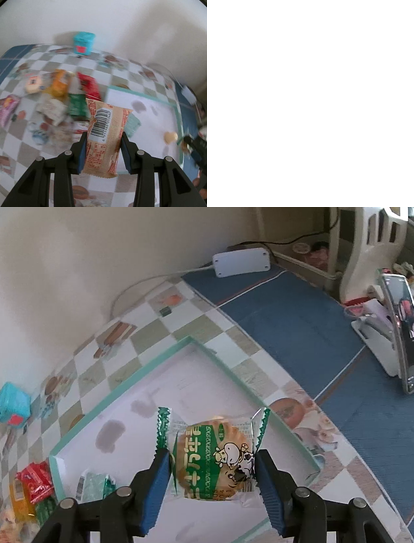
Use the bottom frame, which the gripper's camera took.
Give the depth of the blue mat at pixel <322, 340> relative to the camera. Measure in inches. 10.1 inches
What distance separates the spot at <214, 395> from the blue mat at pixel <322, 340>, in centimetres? 17.7 centimetres
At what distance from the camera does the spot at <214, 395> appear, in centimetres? 24.5 centimetres
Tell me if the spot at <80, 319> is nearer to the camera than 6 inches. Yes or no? no
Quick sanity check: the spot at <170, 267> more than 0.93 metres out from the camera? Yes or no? no
